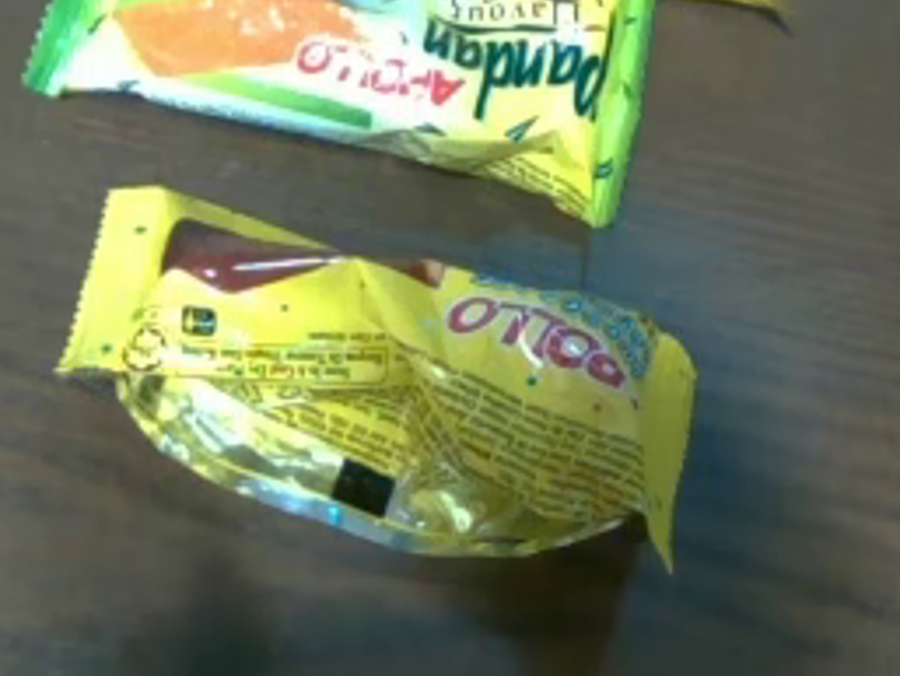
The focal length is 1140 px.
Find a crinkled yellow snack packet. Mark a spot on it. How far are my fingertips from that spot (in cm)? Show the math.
Where the fingertips would meet: pixel (372, 624), depth ≈ 9.5 cm
Crinkled yellow snack packet: pixel (439, 408), depth ≈ 18.4 cm
Forward = object depth - fingertip depth = 18.4 - 9.5 = 8.9 cm
Right of the fingertips ≈ 1.0 cm
Down from the fingertips ≈ -0.4 cm
Total distance = √(forward² + right² + down²) = √(8.9² + 1.0² + (-0.4)²) = 9.0 cm
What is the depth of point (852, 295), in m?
0.232
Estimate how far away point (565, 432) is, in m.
0.183
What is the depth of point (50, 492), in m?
0.195
